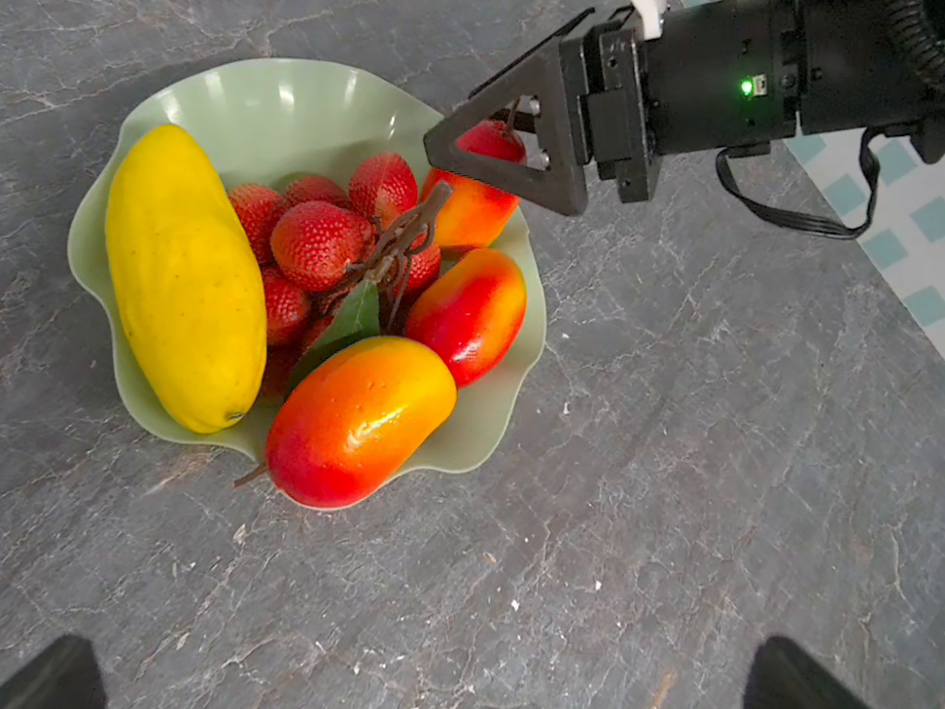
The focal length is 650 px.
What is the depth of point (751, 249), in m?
0.54
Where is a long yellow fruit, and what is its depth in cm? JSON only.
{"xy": [185, 270], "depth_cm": 24.7}
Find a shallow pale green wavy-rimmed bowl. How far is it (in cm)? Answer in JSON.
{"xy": [275, 117], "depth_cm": 36.1}
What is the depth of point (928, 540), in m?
0.47
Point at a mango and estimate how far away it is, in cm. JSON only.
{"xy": [372, 401], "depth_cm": 25.0}
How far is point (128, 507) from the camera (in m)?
0.30
